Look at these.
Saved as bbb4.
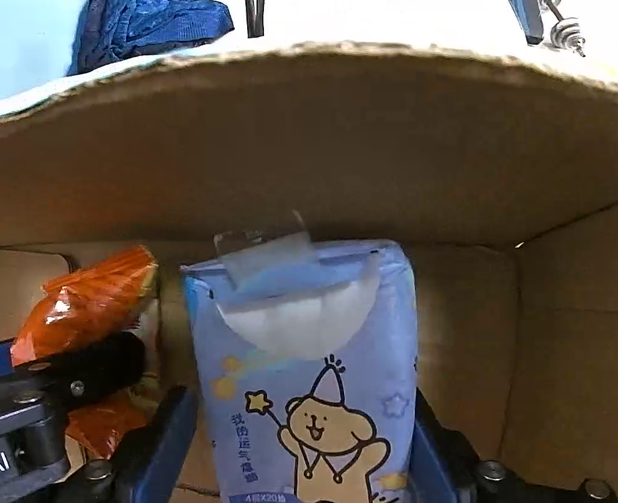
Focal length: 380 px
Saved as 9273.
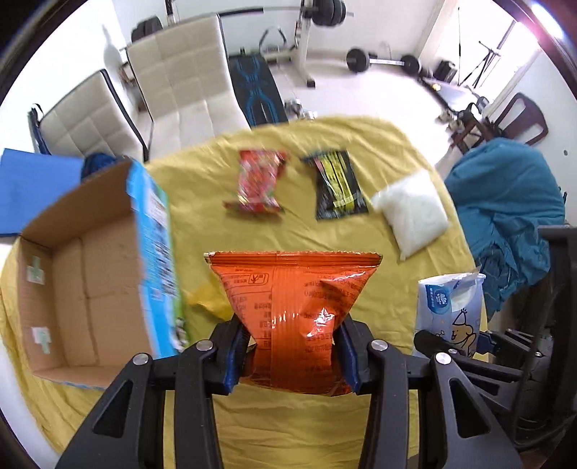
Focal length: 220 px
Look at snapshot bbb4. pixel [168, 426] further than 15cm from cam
no
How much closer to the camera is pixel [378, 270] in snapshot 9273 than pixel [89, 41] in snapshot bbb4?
15.3cm
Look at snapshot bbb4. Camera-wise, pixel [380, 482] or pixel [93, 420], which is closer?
pixel [380, 482]
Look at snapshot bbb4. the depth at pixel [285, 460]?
approximately 9.3cm
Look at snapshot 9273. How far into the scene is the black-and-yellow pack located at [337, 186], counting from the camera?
approximately 32.6cm
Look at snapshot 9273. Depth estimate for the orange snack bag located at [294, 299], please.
approximately 9.1cm
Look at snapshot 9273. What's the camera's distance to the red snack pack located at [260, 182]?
approximately 30.8cm
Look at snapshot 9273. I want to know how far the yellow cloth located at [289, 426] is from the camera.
approximately 23.5cm
